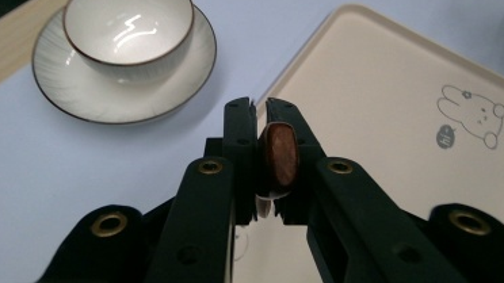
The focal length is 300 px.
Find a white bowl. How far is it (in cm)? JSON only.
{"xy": [128, 16], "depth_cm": 29.8}
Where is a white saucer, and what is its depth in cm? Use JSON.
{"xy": [95, 99], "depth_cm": 29.3}
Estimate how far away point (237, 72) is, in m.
0.331
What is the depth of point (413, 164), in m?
0.297
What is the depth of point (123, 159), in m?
0.275
